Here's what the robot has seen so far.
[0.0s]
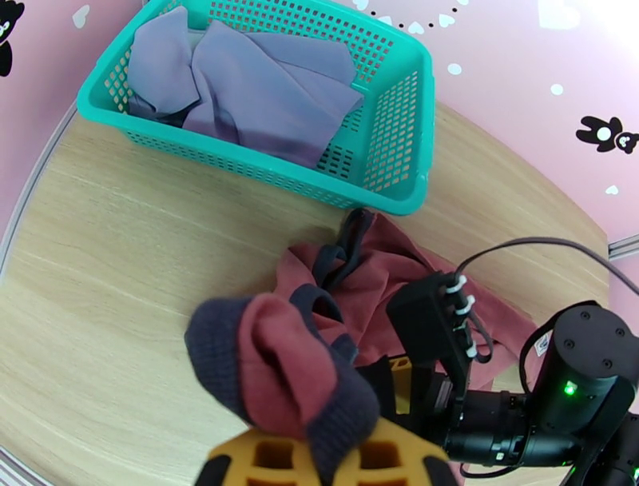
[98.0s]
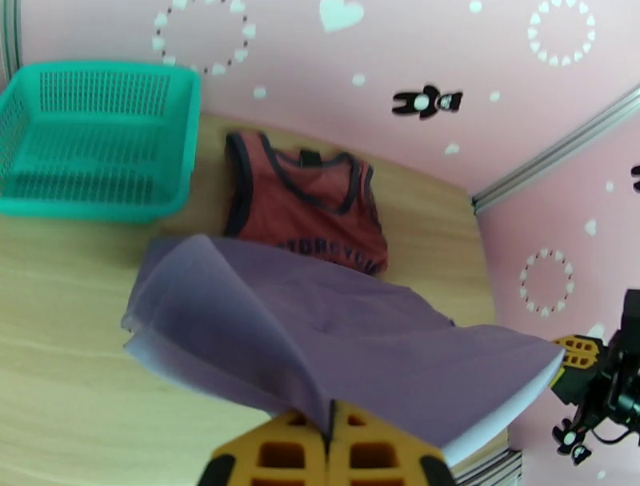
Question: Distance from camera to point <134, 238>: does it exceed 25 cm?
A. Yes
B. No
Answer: A

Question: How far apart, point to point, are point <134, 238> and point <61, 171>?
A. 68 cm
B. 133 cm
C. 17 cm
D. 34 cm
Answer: C

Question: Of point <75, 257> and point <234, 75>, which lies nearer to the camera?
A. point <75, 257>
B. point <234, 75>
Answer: A

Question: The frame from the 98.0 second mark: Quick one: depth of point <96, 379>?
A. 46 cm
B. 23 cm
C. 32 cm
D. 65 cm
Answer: C

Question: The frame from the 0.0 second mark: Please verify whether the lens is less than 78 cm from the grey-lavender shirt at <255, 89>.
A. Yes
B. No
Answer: A

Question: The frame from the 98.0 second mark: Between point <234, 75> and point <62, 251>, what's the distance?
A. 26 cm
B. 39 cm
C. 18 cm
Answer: B

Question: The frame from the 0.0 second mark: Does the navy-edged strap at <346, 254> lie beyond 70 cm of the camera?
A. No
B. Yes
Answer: A

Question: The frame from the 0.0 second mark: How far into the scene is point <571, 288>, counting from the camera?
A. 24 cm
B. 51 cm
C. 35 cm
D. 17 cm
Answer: B

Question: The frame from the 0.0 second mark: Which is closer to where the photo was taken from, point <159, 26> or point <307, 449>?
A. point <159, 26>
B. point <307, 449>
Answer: B

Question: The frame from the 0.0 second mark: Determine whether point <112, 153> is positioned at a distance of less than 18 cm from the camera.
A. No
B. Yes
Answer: A

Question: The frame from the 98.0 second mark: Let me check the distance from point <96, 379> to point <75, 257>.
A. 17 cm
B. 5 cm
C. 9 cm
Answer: A

